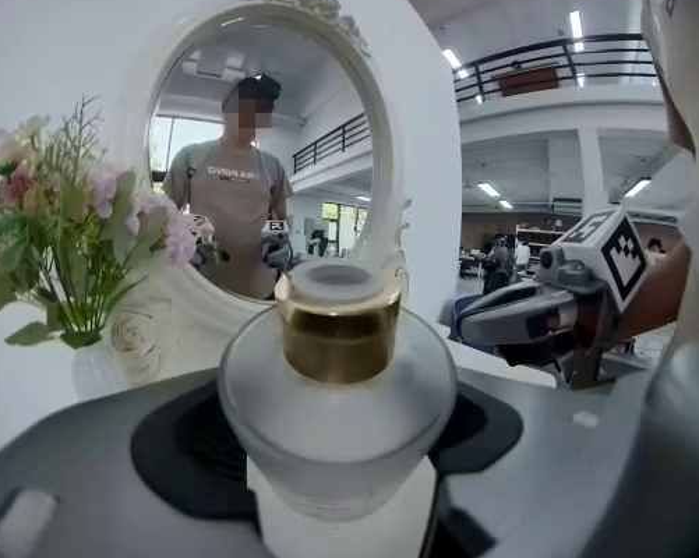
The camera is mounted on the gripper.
- Okay, how far behind point (140, 295) does point (440, 264) sit? Roughly is fine.
- 0.58 meters
- Any idea how far point (225, 306) is from point (468, 110)? Roughly is fine.
- 3.40 meters
- Which has more distance from the camera: point (468, 110) or point (176, 334)?
- Point (468, 110)
- Ranking point (225, 306) and point (419, 165) by distance from the camera, which comes out farther?
- Point (419, 165)
- Give the depth of point (197, 292) relative to the camera. Roughly is fine.
- 0.24 meters
- Not the pixel distance, the real one: how far is point (440, 264) from point (140, 295)? Roughly is fine.
- 0.84 meters
